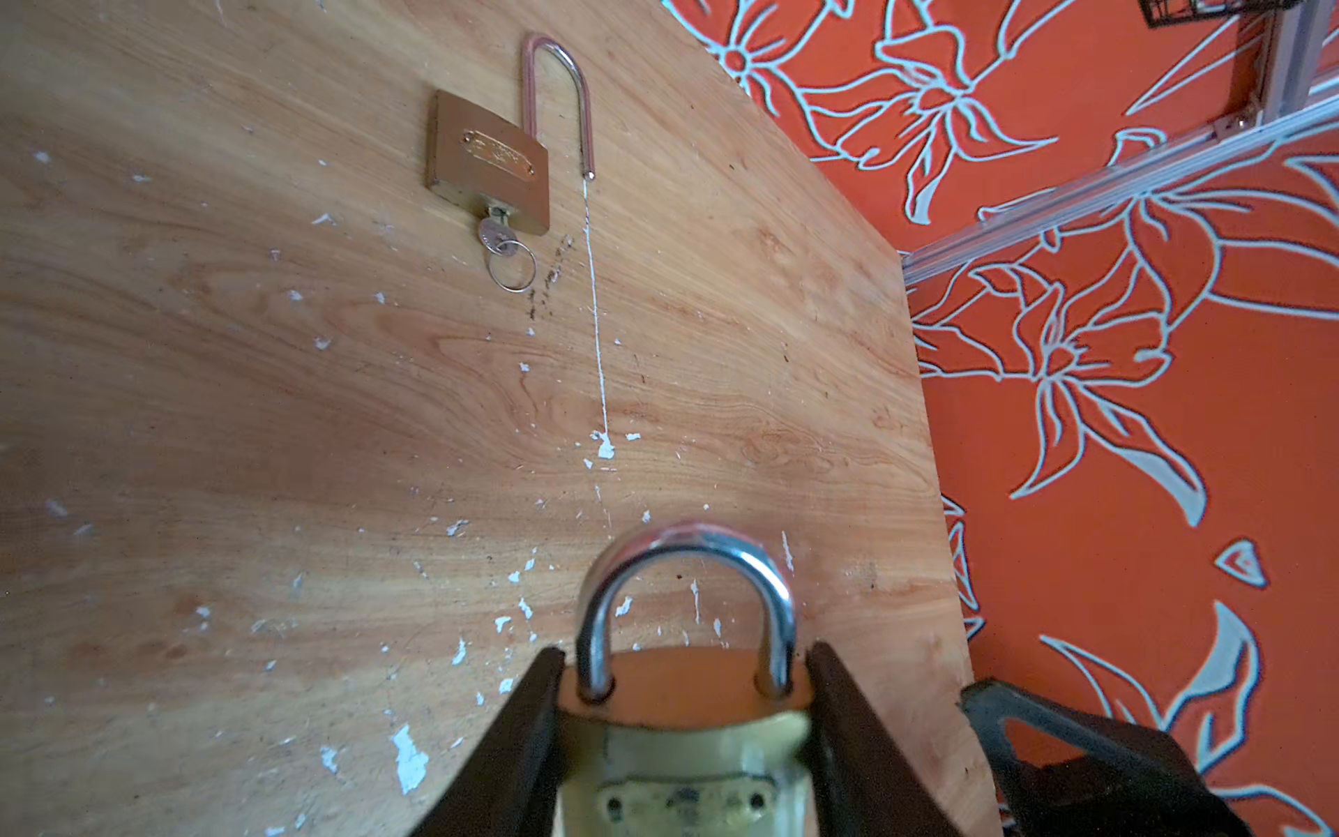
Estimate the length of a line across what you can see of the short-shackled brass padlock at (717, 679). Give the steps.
Physical size ~ 4.3 cm
Opposite edges: (561, 679), (808, 679)
Size in pixels = 808 - 561 = 247 px
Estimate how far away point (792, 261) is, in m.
0.46
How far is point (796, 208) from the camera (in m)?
0.49
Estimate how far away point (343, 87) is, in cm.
19.8
